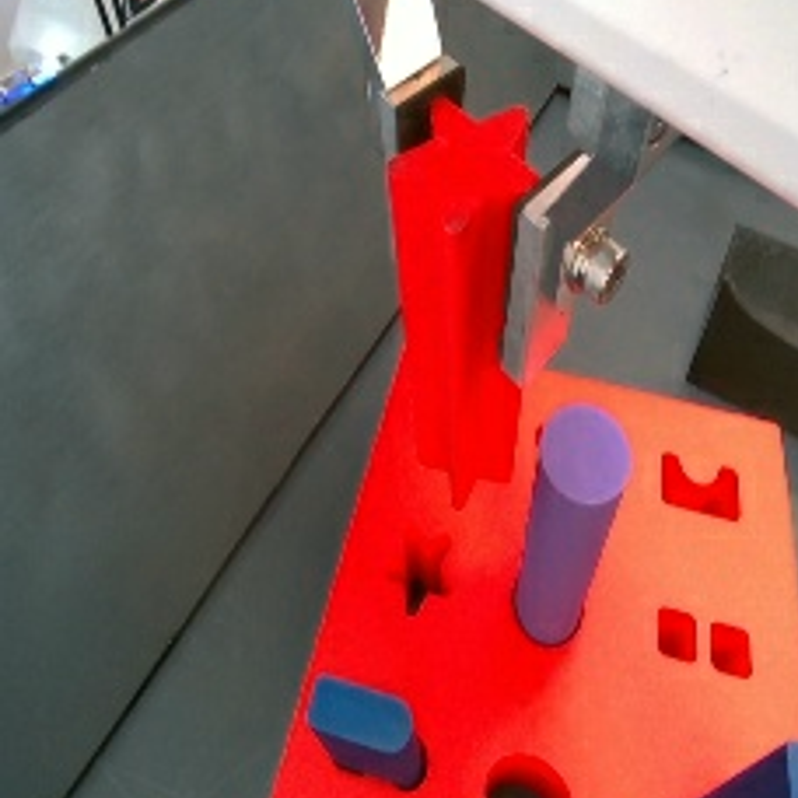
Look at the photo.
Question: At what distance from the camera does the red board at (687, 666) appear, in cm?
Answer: 25.7cm

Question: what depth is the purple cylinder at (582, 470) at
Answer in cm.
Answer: 19.2cm

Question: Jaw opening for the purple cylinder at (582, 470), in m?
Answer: 0.028m

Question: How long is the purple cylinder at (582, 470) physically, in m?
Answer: 0.098m

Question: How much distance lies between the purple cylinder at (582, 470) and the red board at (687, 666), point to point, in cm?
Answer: 12.0cm

